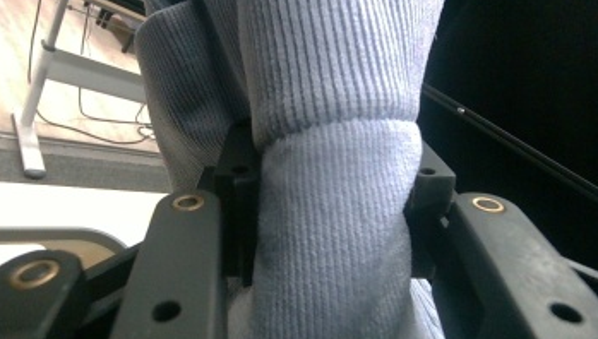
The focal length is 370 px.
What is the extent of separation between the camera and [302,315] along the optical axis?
7.5cm

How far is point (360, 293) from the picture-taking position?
0.249 feet

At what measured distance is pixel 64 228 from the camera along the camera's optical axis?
0.28m

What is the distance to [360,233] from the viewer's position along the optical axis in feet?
0.25

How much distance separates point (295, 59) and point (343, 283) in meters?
0.05

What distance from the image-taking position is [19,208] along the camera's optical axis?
420 millimetres

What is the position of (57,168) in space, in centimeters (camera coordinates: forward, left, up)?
(161.1, 106.7, 0.4)

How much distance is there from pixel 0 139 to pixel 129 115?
37.96 inches

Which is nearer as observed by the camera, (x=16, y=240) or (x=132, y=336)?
(x=132, y=336)

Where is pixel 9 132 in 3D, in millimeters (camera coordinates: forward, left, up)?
(1500, 1192, 152)

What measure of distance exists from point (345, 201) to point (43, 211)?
48.1 cm

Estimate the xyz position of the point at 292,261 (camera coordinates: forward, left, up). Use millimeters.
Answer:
(76, 1, -19)

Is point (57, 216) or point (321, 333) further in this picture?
point (57, 216)

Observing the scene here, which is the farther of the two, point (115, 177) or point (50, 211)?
point (115, 177)

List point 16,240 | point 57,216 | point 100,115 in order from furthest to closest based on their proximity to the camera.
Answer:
point 100,115 > point 57,216 > point 16,240

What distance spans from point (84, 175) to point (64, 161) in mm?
113

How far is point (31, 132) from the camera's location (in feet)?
5.23

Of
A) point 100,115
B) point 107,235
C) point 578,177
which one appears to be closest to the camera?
point 107,235

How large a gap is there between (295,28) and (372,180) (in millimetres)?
35

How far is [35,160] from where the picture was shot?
57.39 inches

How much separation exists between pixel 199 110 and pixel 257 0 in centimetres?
4.5

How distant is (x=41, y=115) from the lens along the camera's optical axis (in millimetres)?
1900

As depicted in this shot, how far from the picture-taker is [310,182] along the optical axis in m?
0.08
